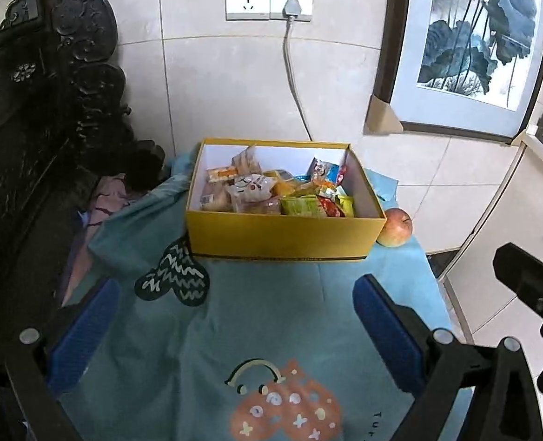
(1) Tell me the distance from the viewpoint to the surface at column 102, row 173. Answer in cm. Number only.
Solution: 54.6
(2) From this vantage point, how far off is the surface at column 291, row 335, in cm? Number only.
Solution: 41.4
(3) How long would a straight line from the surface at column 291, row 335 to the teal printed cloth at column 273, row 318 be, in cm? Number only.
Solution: 4.0
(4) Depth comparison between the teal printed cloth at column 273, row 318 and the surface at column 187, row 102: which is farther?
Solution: surface at column 187, row 102
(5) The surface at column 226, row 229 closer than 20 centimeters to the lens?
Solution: no
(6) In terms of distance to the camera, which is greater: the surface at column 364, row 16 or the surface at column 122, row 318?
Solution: surface at column 364, row 16
